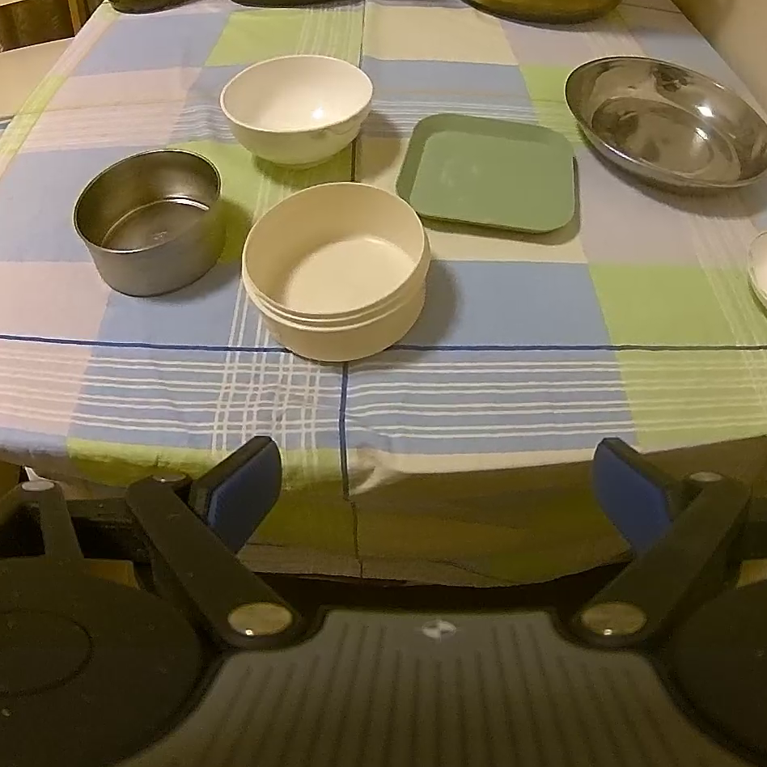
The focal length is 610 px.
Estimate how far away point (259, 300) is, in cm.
34.8
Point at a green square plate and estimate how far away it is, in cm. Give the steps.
Position in the image: (468, 168)
Endpoints: (403, 161), (575, 185)
Span in the image = √((575 − 403)² + (185 − 161)²) = 174 px
Physical span ≈ 14.3 cm
Depth = focal length × physical span ÷ span in the image = 610 × 14.3 ÷ 174 = 50.1 cm
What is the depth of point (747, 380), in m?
0.375
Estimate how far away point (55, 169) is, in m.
0.476
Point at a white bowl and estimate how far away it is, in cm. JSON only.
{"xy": [293, 110], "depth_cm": 50.4}
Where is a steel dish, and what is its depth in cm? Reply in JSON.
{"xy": [662, 121], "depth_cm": 56.2}
